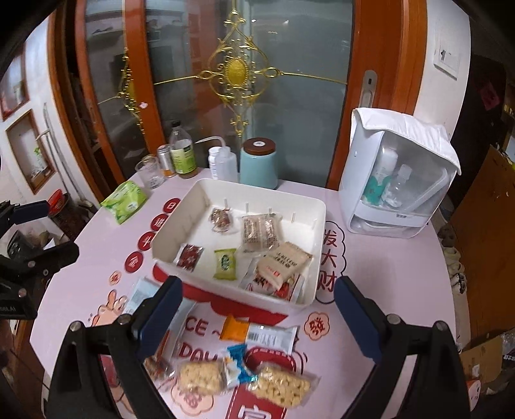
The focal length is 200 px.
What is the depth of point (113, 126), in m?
0.675
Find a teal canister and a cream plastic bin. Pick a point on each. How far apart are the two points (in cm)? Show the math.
Teal canister: at (258, 160), depth ≈ 48.1 cm
Cream plastic bin: at (188, 224), depth ≈ 46.0 cm
Gap in the image plane ≈ 23.5 cm
Depth gap = 48.1 − 46.0 = 2.1 cm
Distance = √(gap in the image plane² + depth gap²) = √(23.5² + 2.1²) = 23.6 cm
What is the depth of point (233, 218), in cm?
49.7
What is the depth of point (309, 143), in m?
0.541
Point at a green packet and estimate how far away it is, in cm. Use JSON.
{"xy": [127, 198], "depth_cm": 50.7}
